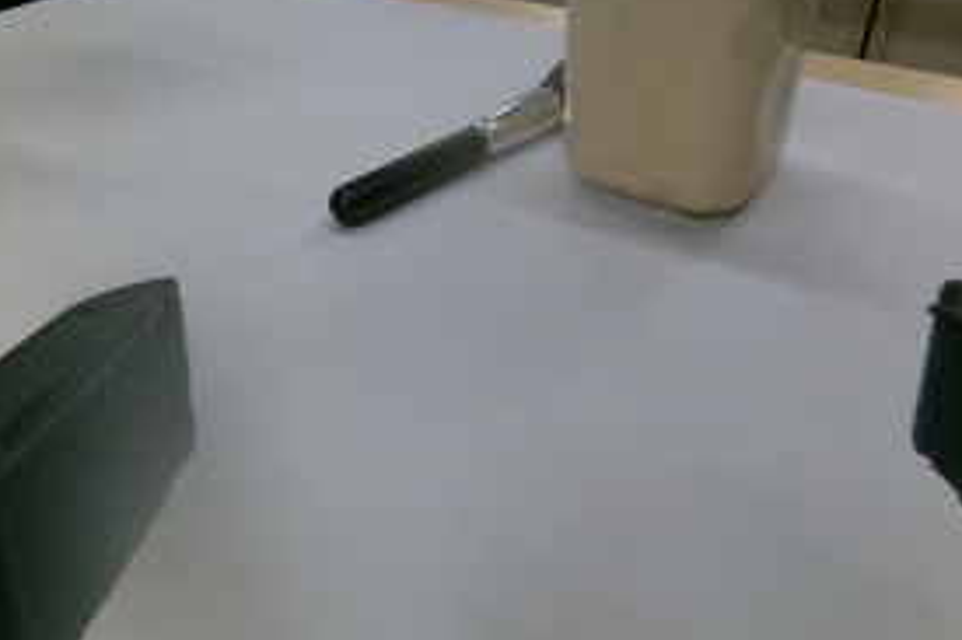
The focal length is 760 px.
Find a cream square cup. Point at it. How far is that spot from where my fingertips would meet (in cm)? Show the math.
Where the fingertips would meet: pixel (541, 297), depth ~ 11.2 cm
Cream square cup: pixel (690, 5), depth ~ 26.0 cm
Ahead = object depth - fingertip depth = 26.0 - 11.2 = 14.8 cm
Right of the fingertips ~ 6.3 cm
Down from the fingertips ~ -9.1 cm
Straight-line distance = sqrt(ahead**2 + right**2 + down**2) = sqrt(14.8**2 + 6.3**2 + (-9.1)**2) = 18.5 cm
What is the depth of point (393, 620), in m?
0.176
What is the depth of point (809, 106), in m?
0.396
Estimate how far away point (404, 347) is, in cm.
25.3
